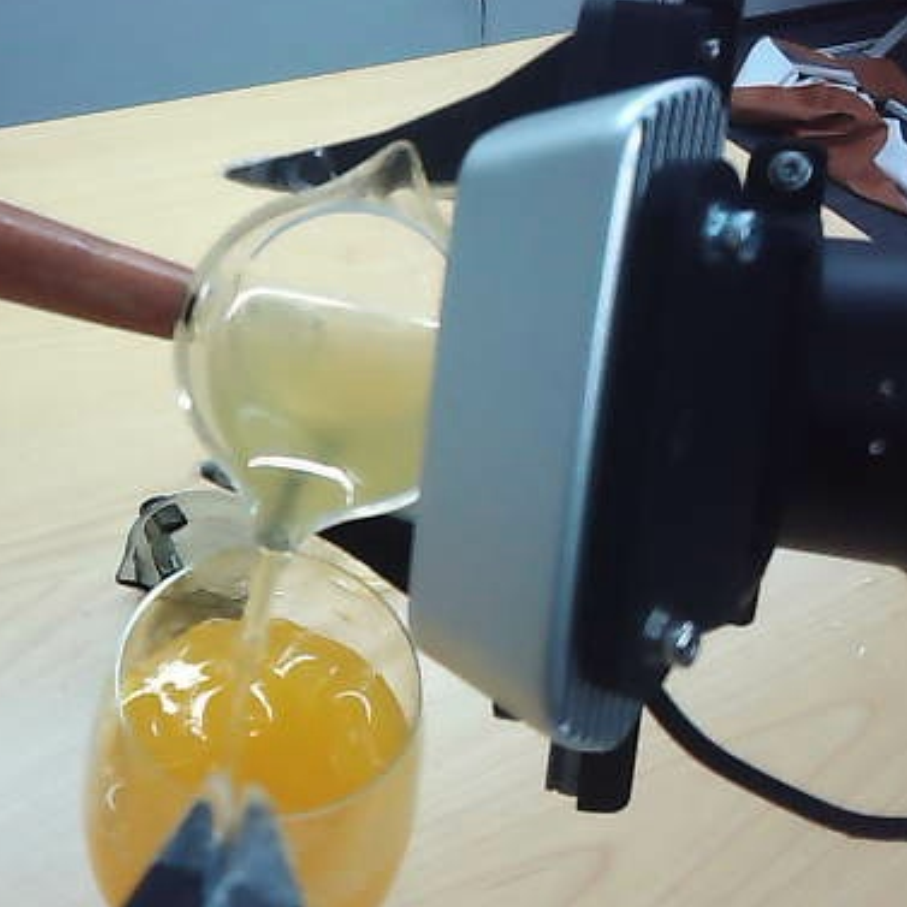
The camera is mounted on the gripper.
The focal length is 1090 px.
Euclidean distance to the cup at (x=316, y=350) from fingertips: 114 millimetres
